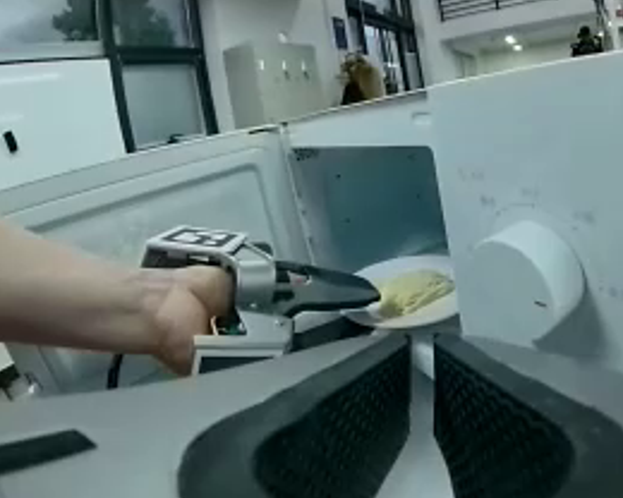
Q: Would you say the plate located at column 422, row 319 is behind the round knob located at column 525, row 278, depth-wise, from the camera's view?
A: Yes
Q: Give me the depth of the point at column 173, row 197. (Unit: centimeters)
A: 39.9 centimeters
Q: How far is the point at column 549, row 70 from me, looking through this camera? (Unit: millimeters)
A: 75 millimeters
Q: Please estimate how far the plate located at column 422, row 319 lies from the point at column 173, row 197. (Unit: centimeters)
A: 28.4 centimeters
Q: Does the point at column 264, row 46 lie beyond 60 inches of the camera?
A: Yes
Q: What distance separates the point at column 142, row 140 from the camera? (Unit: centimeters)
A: 301.6 centimeters
